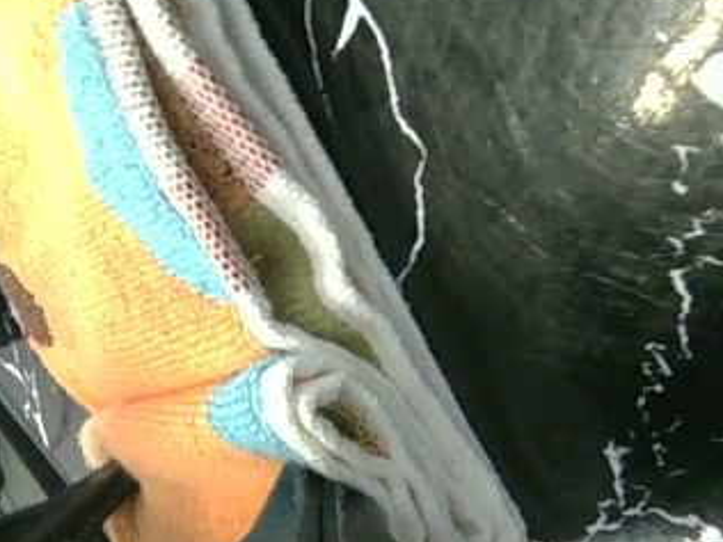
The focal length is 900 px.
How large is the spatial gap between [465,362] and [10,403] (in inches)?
11.23

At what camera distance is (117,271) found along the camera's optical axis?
0.162 meters

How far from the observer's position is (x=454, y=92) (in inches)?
4.47

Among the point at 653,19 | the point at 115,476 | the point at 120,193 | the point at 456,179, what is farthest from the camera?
the point at 115,476

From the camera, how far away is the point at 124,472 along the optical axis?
20.7 centimetres

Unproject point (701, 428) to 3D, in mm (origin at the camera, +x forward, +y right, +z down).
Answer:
(105, 40, 19)

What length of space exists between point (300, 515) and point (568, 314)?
0.042m

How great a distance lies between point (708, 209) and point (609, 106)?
0.015 m

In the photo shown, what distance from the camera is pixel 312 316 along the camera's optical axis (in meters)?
0.134

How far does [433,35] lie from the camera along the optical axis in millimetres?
112

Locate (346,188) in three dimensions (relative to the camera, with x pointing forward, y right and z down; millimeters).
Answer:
(137, -2, -12)

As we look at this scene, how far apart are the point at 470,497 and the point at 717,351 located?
47 millimetres

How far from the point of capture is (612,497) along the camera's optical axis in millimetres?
121

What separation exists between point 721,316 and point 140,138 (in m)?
0.084

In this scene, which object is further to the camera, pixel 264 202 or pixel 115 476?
pixel 115 476

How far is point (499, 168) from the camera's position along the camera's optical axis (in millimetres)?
113

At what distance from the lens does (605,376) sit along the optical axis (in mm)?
113

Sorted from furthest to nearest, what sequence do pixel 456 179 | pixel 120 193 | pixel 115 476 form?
pixel 115 476 → pixel 120 193 → pixel 456 179

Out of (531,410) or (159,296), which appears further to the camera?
(159,296)

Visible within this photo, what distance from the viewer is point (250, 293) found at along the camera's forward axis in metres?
0.133

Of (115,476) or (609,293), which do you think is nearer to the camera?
(609,293)

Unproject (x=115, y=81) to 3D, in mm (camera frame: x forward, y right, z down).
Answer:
(133, -36, -28)

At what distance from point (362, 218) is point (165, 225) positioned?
0.031m
